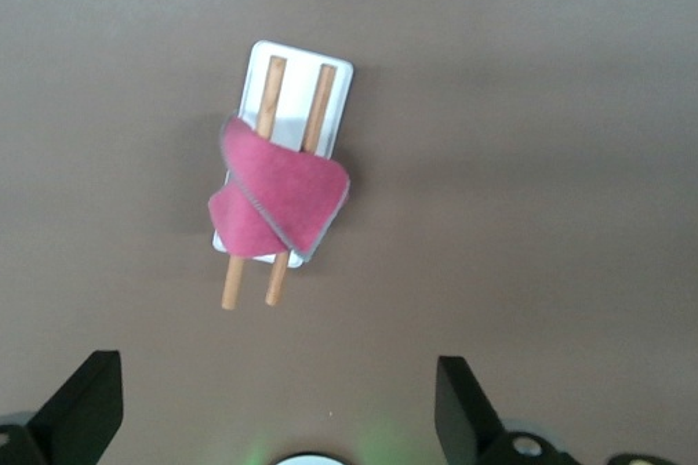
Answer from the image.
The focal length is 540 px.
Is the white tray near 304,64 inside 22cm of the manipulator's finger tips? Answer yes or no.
no
